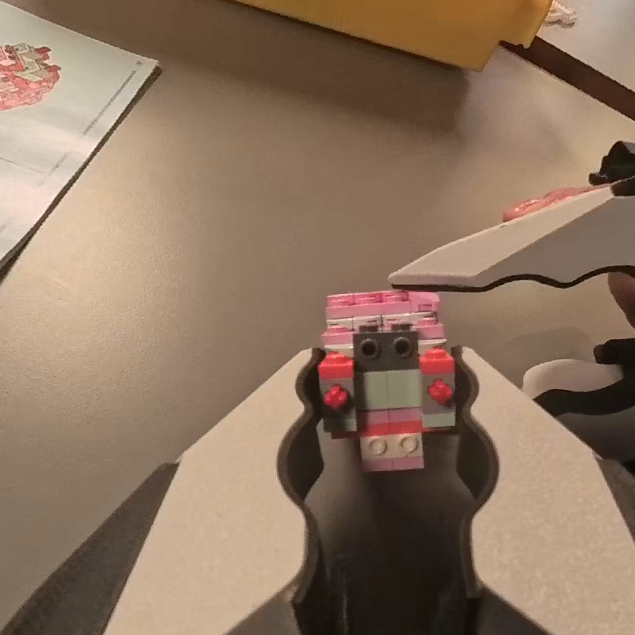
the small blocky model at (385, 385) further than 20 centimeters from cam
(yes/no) no
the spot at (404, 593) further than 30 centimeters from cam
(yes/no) no
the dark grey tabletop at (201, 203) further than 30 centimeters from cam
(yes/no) no
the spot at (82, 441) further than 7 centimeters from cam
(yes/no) yes
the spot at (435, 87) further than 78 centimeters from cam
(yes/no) no
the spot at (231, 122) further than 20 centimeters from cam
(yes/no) yes
